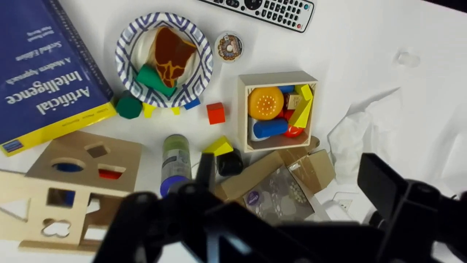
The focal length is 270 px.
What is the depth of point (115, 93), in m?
0.468
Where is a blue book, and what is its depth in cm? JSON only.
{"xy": [44, 65], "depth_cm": 38.5}
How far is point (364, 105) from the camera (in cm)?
59.2
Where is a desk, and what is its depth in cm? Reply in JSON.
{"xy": [350, 44], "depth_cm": 51.5}
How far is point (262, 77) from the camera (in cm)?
48.8
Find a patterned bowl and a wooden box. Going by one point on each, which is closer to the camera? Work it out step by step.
Patterned bowl: pixel (203, 69), depth ≈ 45.5 cm
Wooden box: pixel (81, 205), depth ≈ 40.7 cm
Comparison: 40.7 < 45.5
Closer to the camera: wooden box
